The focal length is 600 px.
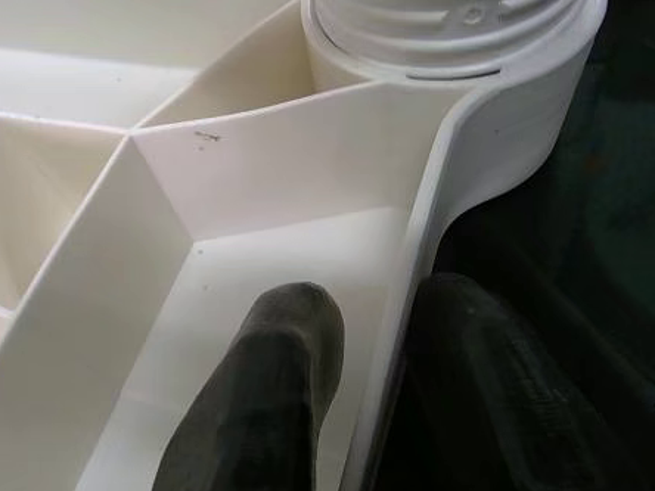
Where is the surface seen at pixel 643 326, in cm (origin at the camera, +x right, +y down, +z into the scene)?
(5.7, 1.5, 10.8)

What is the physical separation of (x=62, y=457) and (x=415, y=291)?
3.13 inches

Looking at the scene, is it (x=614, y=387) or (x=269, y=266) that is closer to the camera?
(x=614, y=387)

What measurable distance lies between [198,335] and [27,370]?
1.52 inches

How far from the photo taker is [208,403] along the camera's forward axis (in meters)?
0.07

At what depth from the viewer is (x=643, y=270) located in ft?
0.38

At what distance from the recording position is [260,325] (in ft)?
0.25

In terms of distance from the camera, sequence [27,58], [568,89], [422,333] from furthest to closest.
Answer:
[27,58]
[568,89]
[422,333]

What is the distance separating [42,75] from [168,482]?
177 mm

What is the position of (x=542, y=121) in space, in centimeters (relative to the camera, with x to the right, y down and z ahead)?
(4.1, -2.4, 11.6)

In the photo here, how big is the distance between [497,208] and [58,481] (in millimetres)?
106

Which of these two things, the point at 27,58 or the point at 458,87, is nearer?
the point at 458,87

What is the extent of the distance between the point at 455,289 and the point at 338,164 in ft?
0.17

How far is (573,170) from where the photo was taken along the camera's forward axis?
13.1 cm

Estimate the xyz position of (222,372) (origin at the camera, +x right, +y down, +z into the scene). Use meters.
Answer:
(-0.012, 0.015, 0.070)

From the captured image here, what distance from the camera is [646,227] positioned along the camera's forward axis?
11.9cm

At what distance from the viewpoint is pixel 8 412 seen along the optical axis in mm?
103

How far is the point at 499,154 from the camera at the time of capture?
0.12 metres

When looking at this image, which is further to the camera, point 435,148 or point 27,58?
point 27,58

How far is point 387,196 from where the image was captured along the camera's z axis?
135mm

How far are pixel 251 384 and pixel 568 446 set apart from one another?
0.109ft

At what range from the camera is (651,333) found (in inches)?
4.20

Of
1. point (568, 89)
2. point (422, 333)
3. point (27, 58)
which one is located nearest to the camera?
point (422, 333)
